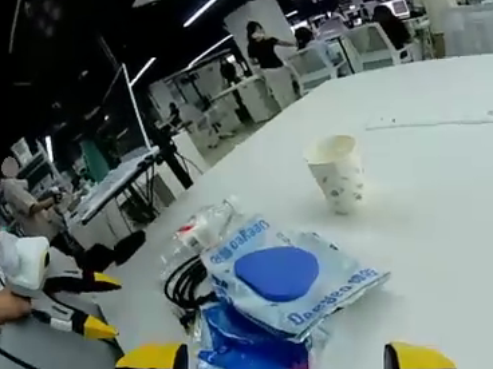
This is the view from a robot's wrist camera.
- Would you need to subtract from the cup at <338, 170>'s x-coordinate to reach the centre's x?
[A] no [B] yes
- [B] yes
- Ranking the objects by how close they appear to the image's bottom edge, closest first, does the cup at <338, 170> rank above the packets at <287, 288>?
[A] yes [B] no
- [B] no
